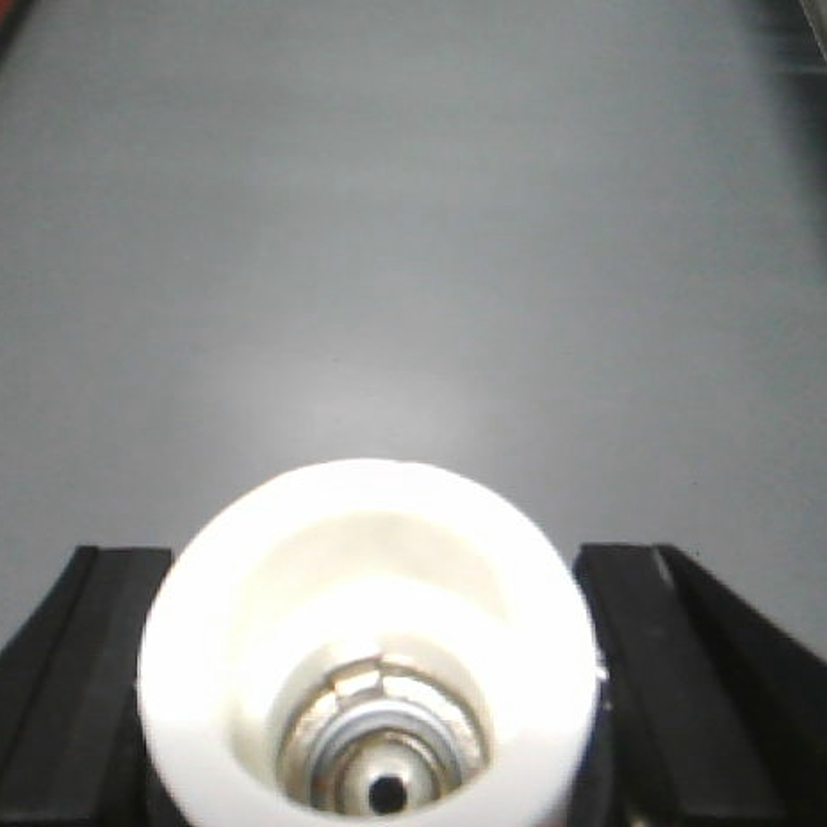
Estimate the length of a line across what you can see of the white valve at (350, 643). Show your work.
Actual size ~ 4.8 cm
Edges: (143, 643), (594, 643)
Apparent size = 594 - 143 = 451 px
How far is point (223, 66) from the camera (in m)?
1.872
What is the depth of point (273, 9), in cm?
198.4
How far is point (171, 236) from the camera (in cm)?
162.5
